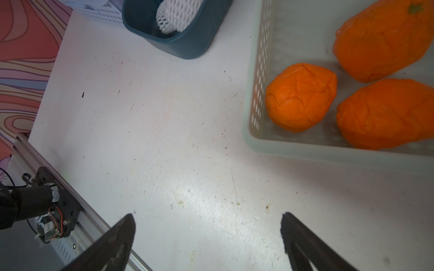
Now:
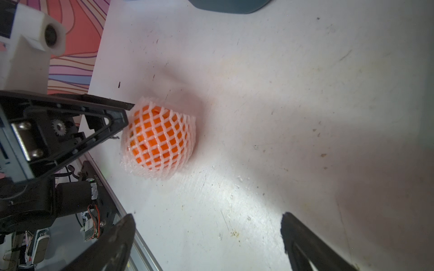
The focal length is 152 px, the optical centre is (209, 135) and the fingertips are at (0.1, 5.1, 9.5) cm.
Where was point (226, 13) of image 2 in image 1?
[175, 55]
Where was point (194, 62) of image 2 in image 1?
[154, 85]
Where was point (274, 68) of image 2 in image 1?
[203, 96]
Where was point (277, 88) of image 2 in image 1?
[204, 109]
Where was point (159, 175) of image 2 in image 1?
[124, 171]
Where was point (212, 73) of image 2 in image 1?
[166, 95]
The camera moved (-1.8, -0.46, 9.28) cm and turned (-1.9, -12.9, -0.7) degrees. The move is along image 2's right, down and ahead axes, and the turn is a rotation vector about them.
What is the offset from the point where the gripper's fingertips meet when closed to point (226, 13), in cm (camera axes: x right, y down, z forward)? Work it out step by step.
Same point in image 1: (175, 55)
Lens distortion: small
Corrected for the turn = (175, 55) rotated by (1.9, 12.9, 0.7) degrees = (210, 50)
Disparity in y = 50 - 13 = 37 px
Pixels from centre = 50 - 135 = -85 px
Depth = (focal length × move down - pixels from centre × move ahead) / disparity = (152 × (-0.46) - (-85) × 9.28) / 37 = (-69.92 - (-788.8)) / 37 = 718.88 / 37 = 19.4 cm
Right of the camera ≈ 2.3 cm
Down from the camera ≈ -14.5 cm
Offset = (right, down, depth) - fingertips = (2.3, -14.5, 19.4) - (0.1, 5.1, 9.5) = (2.2, -19.6, 9.9) cm
Between the fingers? no
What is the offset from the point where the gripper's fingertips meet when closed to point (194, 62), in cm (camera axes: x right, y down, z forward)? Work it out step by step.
Same point in image 1: (154, 85)
Lens distortion: small
Corrected for the turn = (154, 85) rotated by (1.9, 12.9, 0.7) degrees = (191, 82)
Disparity in y = 82 - 62 = 20 px
Pixels from centre = 82 - 135 = -53 px
Depth = (focal length × move down - pixels from centre × move ahead) / disparity = (152 × (-0.46) - (-53) × 9.28) / 20 = (-69.92 - (-491.84)) / 20 = 421.92 / 20 = 21.1 cm
Right of the camera ≈ -2.0 cm
Down from the camera ≈ -9.4 cm
Offset = (right, down, depth) - fingertips = (-2.0, -9.4, 21.1) - (0.1, 5.1, 9.5) = (-2.1, -14.5, 11.6) cm
Between the fingers? no
